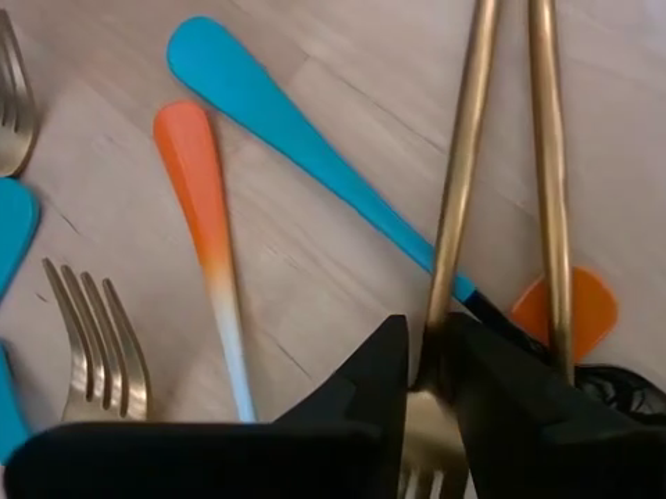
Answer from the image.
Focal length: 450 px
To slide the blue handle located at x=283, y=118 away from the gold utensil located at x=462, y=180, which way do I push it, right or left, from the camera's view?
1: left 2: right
1
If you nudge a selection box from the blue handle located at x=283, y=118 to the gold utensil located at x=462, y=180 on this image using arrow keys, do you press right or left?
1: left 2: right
2
